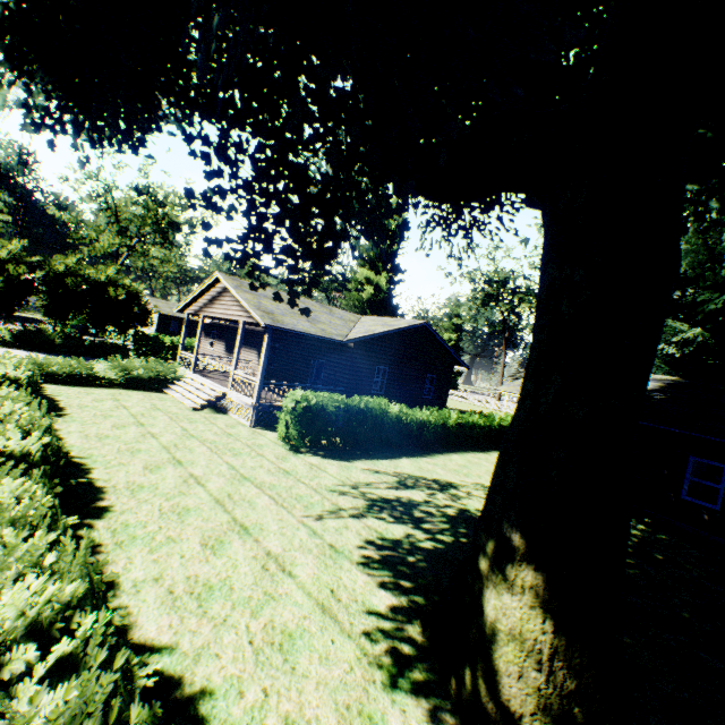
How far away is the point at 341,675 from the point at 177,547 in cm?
364

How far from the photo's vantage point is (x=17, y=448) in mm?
6539

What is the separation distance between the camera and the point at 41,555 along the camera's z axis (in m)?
4.48

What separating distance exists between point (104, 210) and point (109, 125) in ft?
147

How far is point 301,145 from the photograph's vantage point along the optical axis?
7.07 m

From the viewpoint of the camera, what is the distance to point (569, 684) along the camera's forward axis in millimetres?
3936

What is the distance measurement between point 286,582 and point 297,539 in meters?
1.40

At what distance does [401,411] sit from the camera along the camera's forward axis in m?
16.9

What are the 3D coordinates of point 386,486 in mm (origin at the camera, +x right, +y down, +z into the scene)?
(783, 3989, 11656)

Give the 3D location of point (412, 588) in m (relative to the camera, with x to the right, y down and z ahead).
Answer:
(0.92, 4.12, 6.61)

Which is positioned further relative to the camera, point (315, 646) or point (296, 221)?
point (296, 221)

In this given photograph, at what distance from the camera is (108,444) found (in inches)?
418

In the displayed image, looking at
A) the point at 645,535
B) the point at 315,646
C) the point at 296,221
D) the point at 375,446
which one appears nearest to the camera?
the point at 315,646

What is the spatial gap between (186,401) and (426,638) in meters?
15.3

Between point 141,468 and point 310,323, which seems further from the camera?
point 310,323

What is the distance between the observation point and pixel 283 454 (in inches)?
505

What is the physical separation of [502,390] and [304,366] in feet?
36.7

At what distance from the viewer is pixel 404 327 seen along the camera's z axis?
2091 centimetres

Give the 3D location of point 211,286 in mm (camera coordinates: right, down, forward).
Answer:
(-8292, -4192, 19875)

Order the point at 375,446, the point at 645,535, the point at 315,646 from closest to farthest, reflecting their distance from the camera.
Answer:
the point at 315,646 < the point at 645,535 < the point at 375,446

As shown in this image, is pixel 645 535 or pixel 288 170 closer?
pixel 288 170

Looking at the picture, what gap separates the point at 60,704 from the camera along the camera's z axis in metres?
2.54

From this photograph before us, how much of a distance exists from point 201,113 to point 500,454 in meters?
9.87
